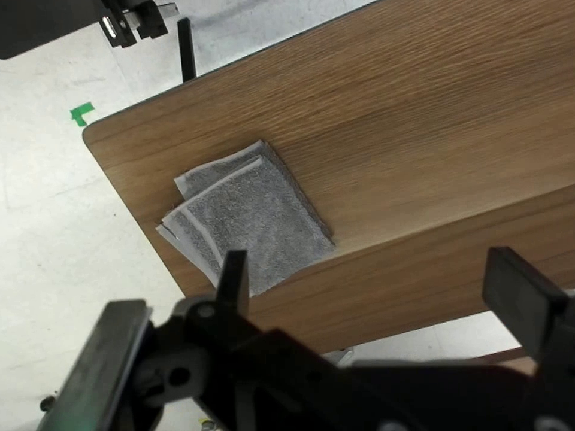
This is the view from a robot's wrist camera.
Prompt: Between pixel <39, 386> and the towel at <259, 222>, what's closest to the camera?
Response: The towel at <259, 222>.

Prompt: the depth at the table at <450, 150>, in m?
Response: Approximately 0.516 metres.

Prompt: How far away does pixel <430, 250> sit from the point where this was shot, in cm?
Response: Approximately 58.7 centimetres.

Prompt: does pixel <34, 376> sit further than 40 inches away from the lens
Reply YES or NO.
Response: YES.

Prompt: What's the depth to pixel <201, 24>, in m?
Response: Approximately 1.091 metres.

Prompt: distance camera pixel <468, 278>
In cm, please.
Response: Approximately 60.8 centimetres.

